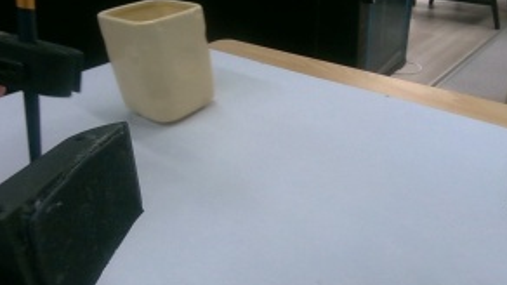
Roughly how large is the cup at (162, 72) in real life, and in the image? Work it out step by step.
Actual span: about 13.9 cm
Edges: (146, 0), (173, 120)
Span in the image = sqrt((173 - 146)^2 + (120 - 0)^2) = 123 px
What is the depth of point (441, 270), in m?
0.238
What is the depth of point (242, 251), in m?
0.256
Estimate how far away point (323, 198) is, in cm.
29.8
